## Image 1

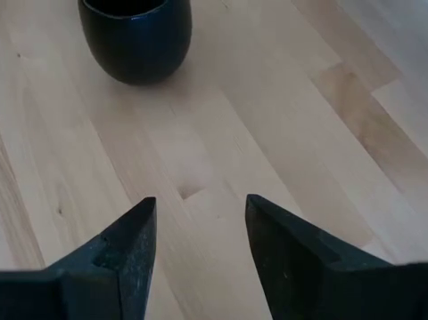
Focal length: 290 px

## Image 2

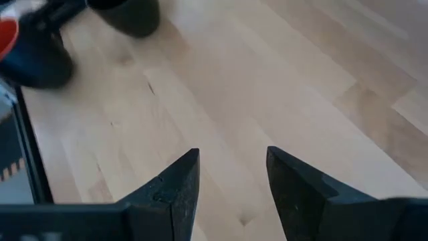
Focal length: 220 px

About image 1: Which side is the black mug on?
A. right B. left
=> B. left
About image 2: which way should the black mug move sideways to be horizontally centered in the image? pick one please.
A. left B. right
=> B. right
